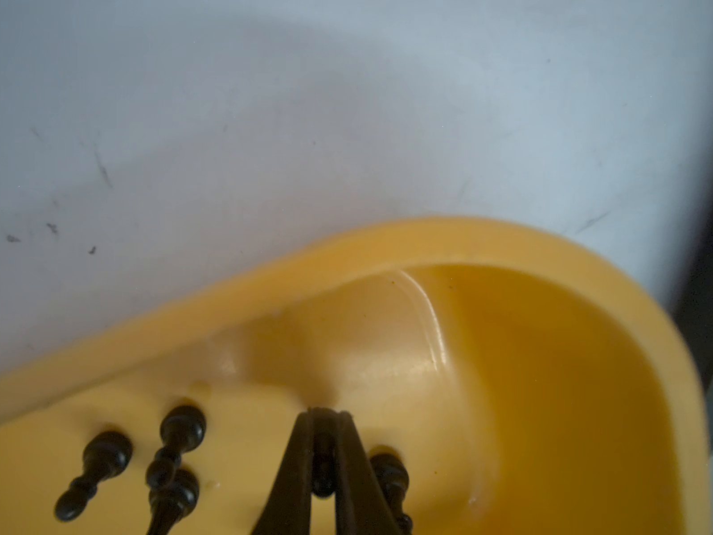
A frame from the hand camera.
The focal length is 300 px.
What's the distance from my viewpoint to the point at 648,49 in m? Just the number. 0.107
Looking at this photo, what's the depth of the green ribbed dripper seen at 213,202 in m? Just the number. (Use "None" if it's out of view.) None
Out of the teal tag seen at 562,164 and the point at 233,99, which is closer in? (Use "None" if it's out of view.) None
